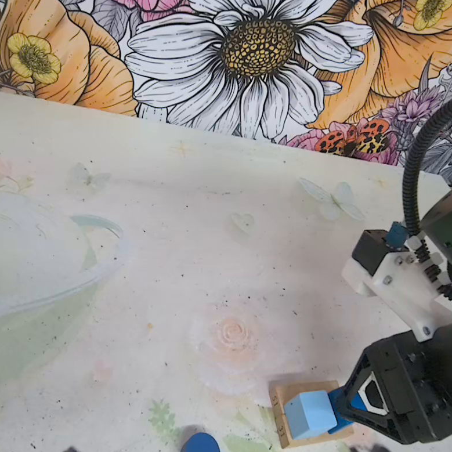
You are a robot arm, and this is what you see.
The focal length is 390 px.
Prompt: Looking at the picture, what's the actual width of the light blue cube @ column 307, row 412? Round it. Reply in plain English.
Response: A gripper closing on the light blue cube @ column 307, row 412 needs an opening of about 4 cm.

